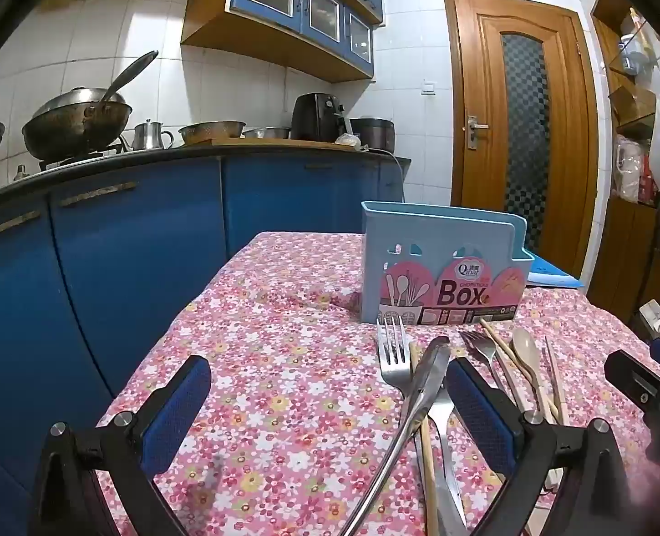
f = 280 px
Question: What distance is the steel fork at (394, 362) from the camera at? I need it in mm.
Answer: It's roughly 207 mm from the lens.

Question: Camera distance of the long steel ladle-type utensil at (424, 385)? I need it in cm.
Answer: 16.6 cm or so.

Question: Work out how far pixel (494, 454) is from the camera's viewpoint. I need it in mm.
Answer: Roughly 58 mm from the viewpoint.

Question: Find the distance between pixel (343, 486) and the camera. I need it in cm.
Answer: It's 11.1 cm away.

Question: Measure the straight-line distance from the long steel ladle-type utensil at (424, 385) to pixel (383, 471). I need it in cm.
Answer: approx 6.8 cm

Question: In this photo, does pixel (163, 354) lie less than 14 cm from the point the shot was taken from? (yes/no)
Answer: No

